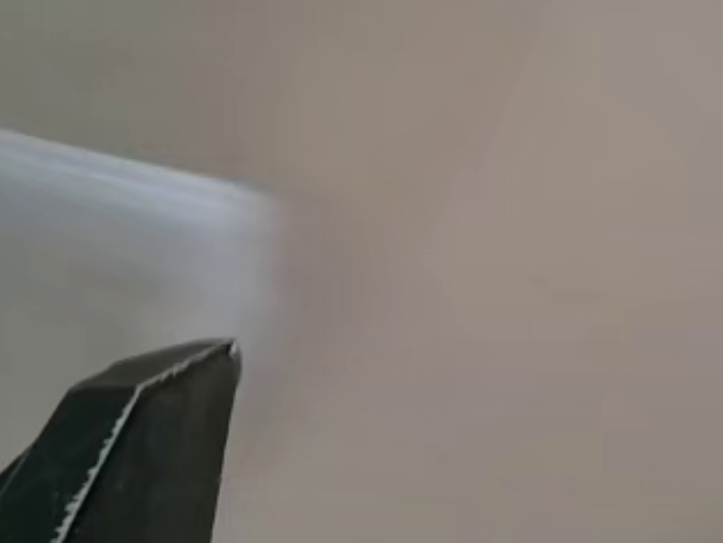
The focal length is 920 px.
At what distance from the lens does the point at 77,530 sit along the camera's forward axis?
0.215ft

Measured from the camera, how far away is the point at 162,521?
0.263 feet

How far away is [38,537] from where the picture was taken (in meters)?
0.064

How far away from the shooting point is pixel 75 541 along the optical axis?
0.213 feet

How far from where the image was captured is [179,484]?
8.5cm
